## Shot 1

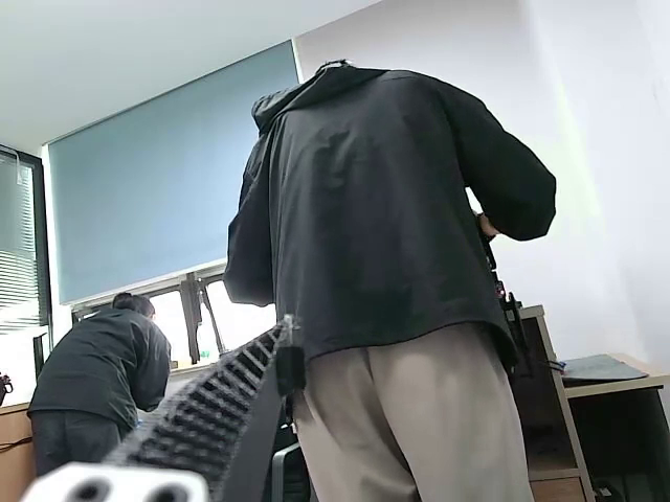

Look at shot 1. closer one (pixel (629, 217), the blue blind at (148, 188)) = Pixel (629, 217)
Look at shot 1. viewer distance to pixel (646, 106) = 5 ft
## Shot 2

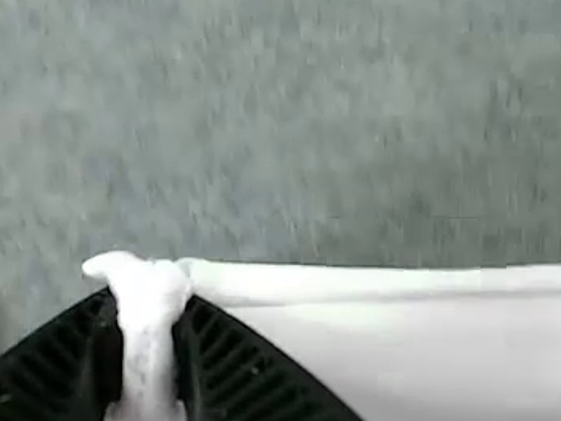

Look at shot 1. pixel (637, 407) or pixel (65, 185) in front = Pixel (637, 407)
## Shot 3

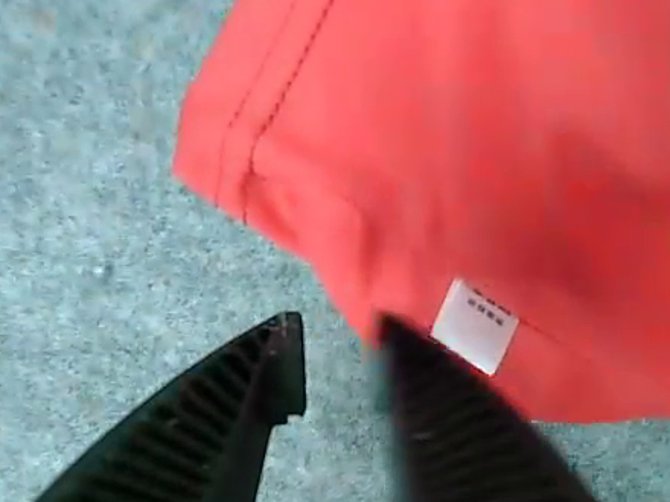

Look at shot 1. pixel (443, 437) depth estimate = 2 ft
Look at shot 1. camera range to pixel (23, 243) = 9 ft
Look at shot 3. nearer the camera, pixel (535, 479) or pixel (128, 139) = Pixel (535, 479)
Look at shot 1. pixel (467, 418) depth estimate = 2 ft
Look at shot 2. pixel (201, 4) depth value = 1 ft
